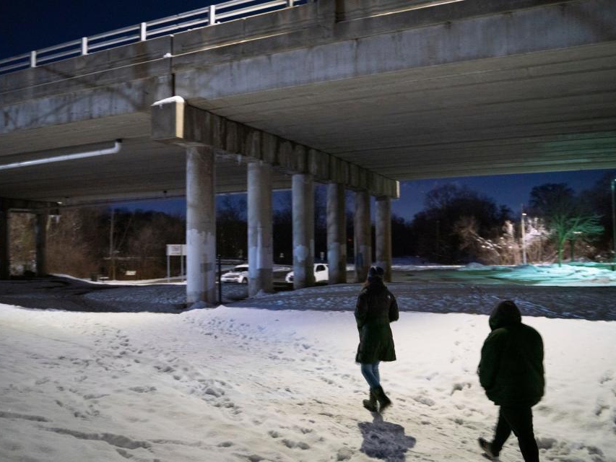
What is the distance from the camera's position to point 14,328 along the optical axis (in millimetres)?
10153

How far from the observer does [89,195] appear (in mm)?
42172

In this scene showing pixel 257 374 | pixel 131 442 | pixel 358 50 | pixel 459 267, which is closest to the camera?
pixel 131 442

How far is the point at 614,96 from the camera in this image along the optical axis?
1652cm

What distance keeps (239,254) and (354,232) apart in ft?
152

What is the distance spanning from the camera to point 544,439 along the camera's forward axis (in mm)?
6016

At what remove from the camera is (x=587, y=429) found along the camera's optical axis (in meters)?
6.42

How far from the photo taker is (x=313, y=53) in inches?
579

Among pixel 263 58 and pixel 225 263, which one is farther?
pixel 225 263

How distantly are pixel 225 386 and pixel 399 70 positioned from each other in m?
10.0

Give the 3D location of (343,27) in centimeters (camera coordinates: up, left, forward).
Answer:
(564, -98, 1426)

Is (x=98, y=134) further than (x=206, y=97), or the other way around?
(x=98, y=134)

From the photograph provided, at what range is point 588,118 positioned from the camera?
19434mm

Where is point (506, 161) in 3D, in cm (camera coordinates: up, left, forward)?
(392, -1117, 2913)

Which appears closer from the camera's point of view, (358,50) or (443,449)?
(443,449)

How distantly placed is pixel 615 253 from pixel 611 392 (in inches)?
1429

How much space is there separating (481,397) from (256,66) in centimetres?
1157

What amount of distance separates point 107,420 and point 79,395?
97 centimetres

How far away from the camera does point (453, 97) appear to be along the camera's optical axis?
1646cm

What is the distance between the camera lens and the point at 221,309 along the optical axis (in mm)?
15619

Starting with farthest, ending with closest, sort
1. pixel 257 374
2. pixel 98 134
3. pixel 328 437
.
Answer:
pixel 98 134 → pixel 257 374 → pixel 328 437

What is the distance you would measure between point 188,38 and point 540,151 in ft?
60.8

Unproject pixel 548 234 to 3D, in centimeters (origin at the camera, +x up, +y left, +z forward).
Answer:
(-39, -2890, 6230)
